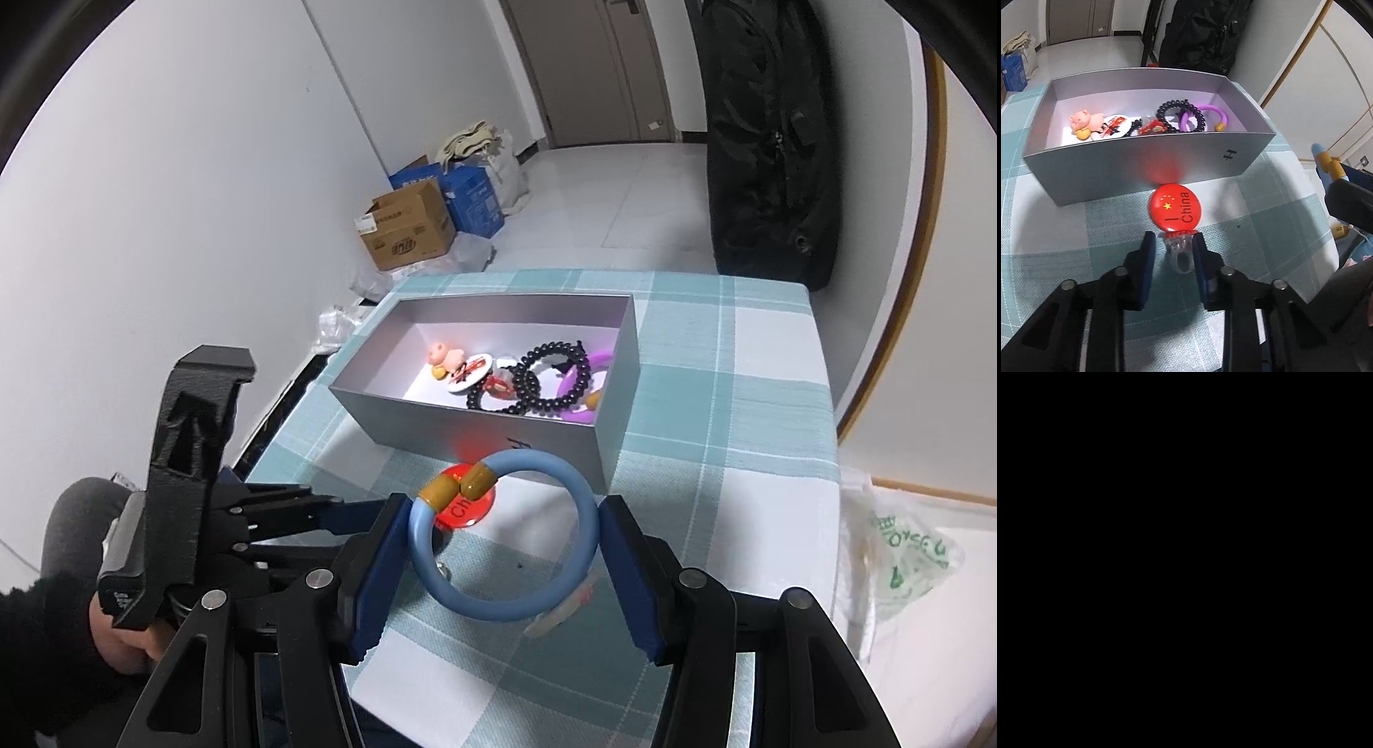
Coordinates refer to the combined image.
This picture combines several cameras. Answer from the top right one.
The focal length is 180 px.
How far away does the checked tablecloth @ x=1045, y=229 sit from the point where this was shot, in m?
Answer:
I'd estimate 0.099 m.
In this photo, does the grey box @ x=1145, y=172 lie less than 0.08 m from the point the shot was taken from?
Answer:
no
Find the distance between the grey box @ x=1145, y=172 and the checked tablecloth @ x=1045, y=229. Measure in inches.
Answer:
Approximately 3.6 in.
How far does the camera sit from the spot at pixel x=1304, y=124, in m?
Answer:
About 0.520 m.
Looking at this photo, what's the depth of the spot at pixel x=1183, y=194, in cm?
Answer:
It's roughly 14.3 cm from the lens.
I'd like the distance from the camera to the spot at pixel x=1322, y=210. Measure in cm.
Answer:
I'd estimate 20.1 cm.
